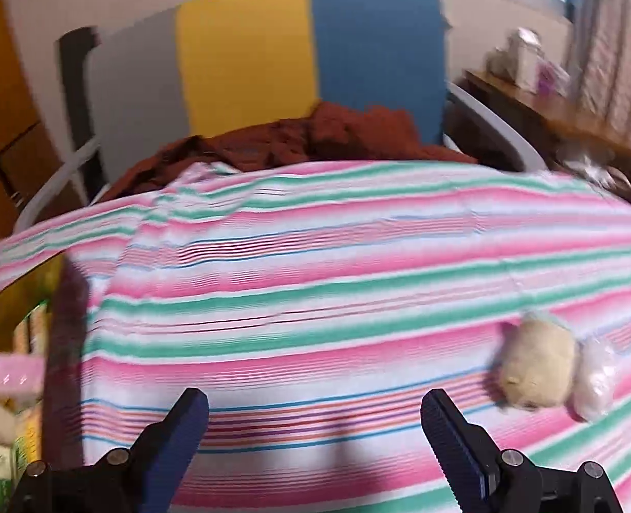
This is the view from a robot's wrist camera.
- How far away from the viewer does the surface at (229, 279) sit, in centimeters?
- 28.3 centimeters.
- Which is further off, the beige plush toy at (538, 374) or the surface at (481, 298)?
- The surface at (481, 298).
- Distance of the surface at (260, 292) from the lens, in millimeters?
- 269 millimeters.
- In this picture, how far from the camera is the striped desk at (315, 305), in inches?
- 10.1 inches.
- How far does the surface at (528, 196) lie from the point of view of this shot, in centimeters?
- 35.4 centimeters.
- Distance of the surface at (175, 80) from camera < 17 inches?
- No.
